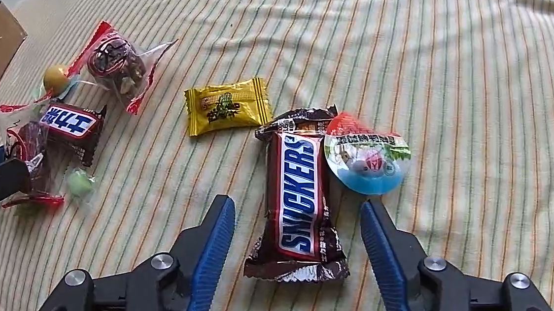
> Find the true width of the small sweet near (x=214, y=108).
2.4 cm.
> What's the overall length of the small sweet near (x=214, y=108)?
4.6 cm.
